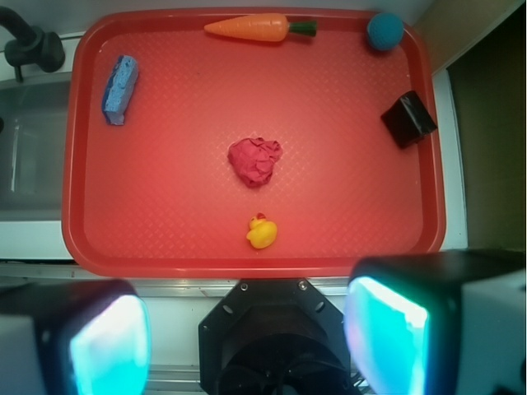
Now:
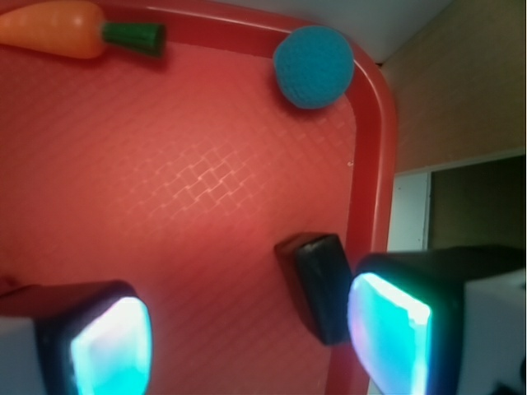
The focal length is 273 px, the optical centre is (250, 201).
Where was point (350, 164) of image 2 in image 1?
[408, 75]
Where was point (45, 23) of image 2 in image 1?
[263, 25]
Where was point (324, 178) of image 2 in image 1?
[396, 84]
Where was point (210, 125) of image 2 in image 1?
[339, 65]
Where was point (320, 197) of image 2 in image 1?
[397, 92]
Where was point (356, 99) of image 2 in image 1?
[404, 45]
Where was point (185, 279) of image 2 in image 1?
[341, 135]
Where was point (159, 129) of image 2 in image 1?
[316, 70]
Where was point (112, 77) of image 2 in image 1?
[290, 49]
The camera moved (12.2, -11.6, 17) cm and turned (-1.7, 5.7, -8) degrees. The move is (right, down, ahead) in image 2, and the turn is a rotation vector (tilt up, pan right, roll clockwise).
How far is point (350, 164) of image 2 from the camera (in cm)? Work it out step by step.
In image 1: (408, 75)
Lens distortion: too large to triangulate
Depth ≈ 16.7 cm
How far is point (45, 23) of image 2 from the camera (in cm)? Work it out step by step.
In image 1: (263, 25)
Lens distortion: too large to triangulate
Depth ≈ 12.8 cm
